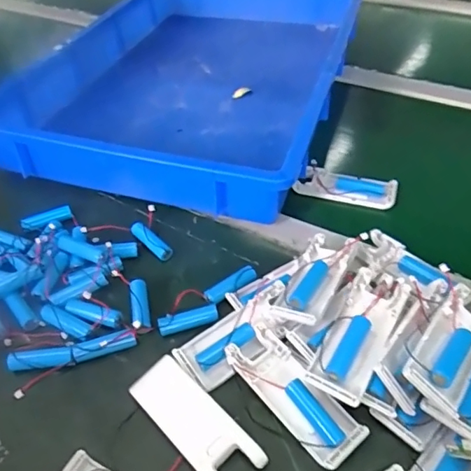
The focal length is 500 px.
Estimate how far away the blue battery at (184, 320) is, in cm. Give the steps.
Edge pixels: (157, 328), (218, 312)
True span ≈ 5.2 cm
Span in pixels = √((218 - 157)² + (328 - 312)²) = 63 px
Distance = focal length · true span / span in pixels = 500 · 5.2 / 63 = 41.3 cm
